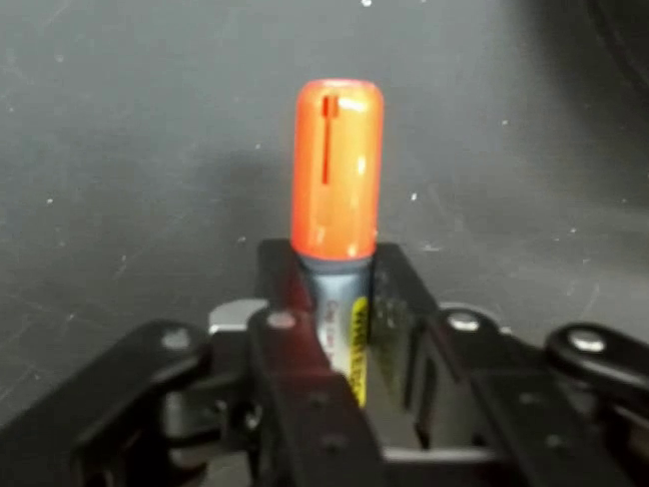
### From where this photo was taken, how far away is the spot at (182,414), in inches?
Approximately 4.6 in.

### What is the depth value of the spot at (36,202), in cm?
Approximately 21.8 cm.

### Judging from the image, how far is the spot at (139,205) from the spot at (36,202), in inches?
Approximately 1.3 in.

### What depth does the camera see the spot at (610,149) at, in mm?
Approximately 238 mm.

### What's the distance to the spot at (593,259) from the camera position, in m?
Approximately 0.247 m.

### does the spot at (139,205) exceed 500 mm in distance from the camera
Nope.

